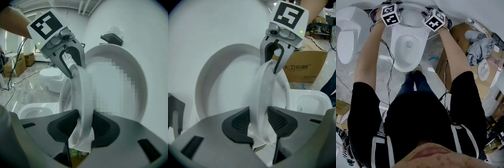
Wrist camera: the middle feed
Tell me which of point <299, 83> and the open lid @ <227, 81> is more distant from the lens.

point <299, 83>

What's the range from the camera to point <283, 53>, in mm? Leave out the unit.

106

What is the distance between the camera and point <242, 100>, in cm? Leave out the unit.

14.0

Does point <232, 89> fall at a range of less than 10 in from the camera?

Yes.

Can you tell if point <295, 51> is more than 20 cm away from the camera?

Yes.

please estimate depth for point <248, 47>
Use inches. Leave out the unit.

5.5

